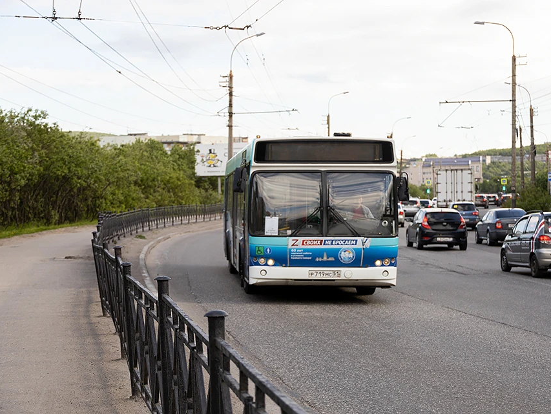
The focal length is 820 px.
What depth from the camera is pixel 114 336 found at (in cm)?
1010

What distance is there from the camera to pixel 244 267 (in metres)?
14.8

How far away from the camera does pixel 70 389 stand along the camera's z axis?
7.15 meters

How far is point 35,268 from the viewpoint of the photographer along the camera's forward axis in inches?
801

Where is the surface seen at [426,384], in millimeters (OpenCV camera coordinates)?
(1351, 1585, 7287)

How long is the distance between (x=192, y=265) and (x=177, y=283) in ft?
16.9

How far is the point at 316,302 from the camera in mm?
14085

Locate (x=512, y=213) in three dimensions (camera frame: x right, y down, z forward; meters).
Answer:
(9.83, 0.25, 33.74)

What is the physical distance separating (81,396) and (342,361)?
2791mm

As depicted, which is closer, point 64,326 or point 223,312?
point 223,312

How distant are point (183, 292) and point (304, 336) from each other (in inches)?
226

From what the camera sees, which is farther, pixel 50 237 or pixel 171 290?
pixel 50 237

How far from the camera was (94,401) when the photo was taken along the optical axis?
6724 millimetres

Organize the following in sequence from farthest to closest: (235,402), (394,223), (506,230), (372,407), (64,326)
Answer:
(506,230)
(394,223)
(64,326)
(372,407)
(235,402)

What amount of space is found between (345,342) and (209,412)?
19.0ft

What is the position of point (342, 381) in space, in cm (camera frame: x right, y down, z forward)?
(61, 159, 746)

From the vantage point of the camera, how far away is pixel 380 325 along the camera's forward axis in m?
11.1

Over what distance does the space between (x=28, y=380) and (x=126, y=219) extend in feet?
87.8

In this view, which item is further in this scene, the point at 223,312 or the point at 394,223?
the point at 394,223

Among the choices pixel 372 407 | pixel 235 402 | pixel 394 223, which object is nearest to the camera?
pixel 235 402

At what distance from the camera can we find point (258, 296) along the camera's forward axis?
14810mm

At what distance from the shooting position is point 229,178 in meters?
19.9

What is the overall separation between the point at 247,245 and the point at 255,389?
421 inches
